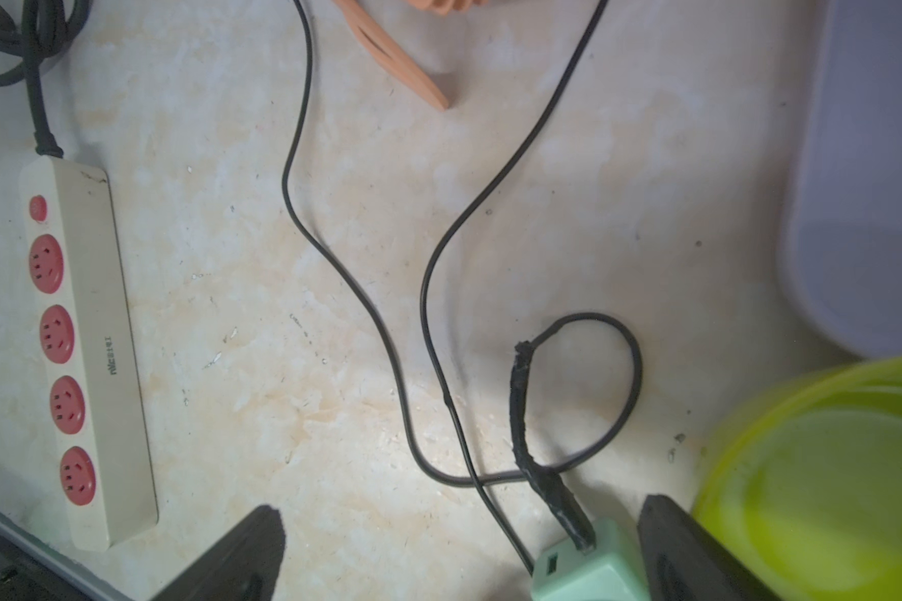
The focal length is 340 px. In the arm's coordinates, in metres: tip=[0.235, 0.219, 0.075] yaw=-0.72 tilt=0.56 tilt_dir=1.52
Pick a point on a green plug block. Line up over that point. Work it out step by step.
Green plug block: pixel (584, 569)
Going straight down, the gripper lands at: (497, 431)
Offset right in the image: about 0.037 m
Offset up in the image: about -0.036 m
Image right, in the arm's axes = (cos(yaw), sin(yaw)) = (cos(-0.72), sin(-0.72)) = (0.752, -0.659)
Image up, in the arm's axes = (-sin(yaw), cos(yaw)) = (0.659, 0.752)
Move = offset right * image right + offset up * image up = 0.037 * (0.752, -0.659) + (-0.036) * (0.659, 0.752) = (0.004, -0.051) m
Target = tip + move = (0.235, 0.219) + (0.004, -0.051) = (0.239, 0.168) m
Length of the move = sqrt(0.004^2 + (-0.051)^2) = 0.051 m
Already lined up (within 0.02 m)? 0.051 >= 0.02, so no
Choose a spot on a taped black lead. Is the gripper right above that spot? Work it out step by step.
Taped black lead: pixel (518, 408)
Going straight down, the gripper lands at: (497, 431)
Offset right in the image: about 0.012 m
Offset up in the image: about 0.016 m
Image right, in the arm's axes = (cos(yaw), sin(yaw)) = (cos(-0.72), sin(-0.72)) = (0.752, -0.659)
Image up, in the arm's axes = (-sin(yaw), cos(yaw)) = (0.659, 0.752)
Move = offset right * image right + offset up * image up = 0.012 * (0.752, -0.659) + 0.016 * (0.659, 0.752) = (0.020, 0.004) m
Target = tip + move = (0.235, 0.219) + (0.020, 0.004) = (0.255, 0.223) m
Length of the move = sqrt(0.020^2 + 0.004^2) = 0.02040 m
Lined up (within 0.02 m)? 0.02040 >= 0.02, so no
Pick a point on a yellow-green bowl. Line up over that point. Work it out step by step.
Yellow-green bowl: pixel (826, 477)
Going straight down, the gripper lands at: (497, 431)
Offset right in the image: about 0.109 m
Offset up in the image: about 0.004 m
Image right, in the arm's axes = (cos(yaw), sin(yaw)) = (cos(-0.72), sin(-0.72)) = (0.752, -0.659)
Image up, in the arm's axes = (-sin(yaw), cos(yaw)) = (0.659, 0.752)
Move = offset right * image right + offset up * image up = 0.109 * (0.752, -0.659) + 0.004 * (0.659, 0.752) = (0.085, -0.069) m
Target = tip + move = (0.235, 0.219) + (0.085, -0.069) = (0.320, 0.150) m
Length of the move = sqrt(0.085^2 + (-0.069)^2) = 0.109 m
Already lined up (within 0.02 m)? 0.109 >= 0.02, so no
